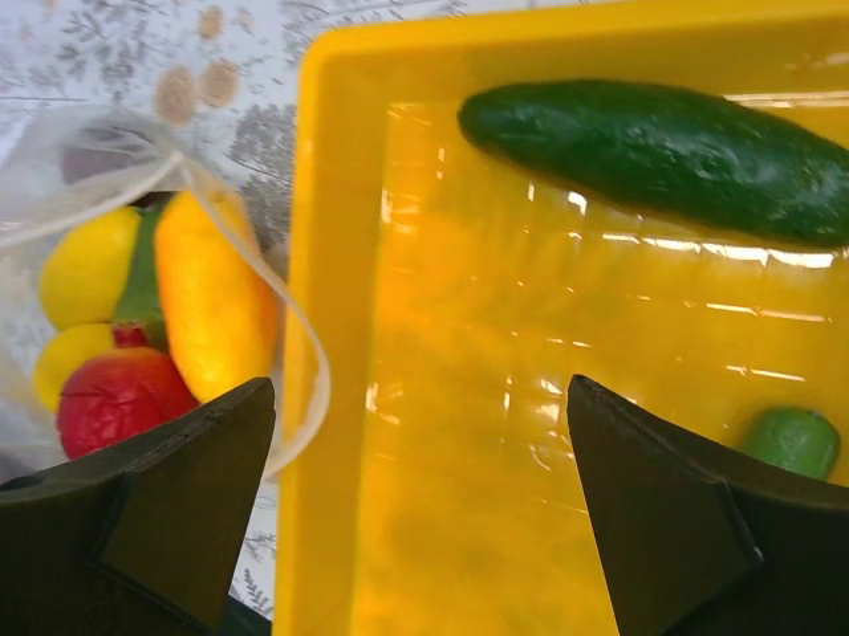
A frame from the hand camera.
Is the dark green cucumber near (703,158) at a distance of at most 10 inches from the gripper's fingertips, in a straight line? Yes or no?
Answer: yes
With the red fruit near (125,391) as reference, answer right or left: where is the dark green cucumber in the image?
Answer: right
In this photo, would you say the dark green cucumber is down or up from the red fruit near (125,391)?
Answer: up
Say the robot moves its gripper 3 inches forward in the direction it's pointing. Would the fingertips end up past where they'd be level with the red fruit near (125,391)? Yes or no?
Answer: yes
